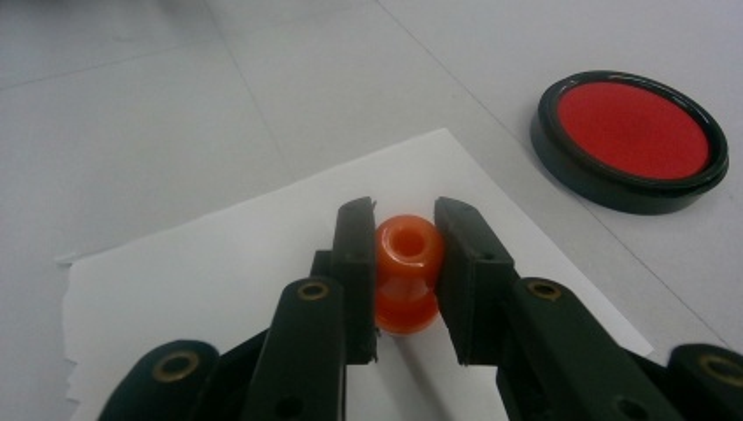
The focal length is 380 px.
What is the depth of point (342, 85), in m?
0.179
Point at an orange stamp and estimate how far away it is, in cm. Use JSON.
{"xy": [405, 272], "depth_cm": 8.8}
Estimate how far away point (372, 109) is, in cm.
17.0
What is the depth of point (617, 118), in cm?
15.1
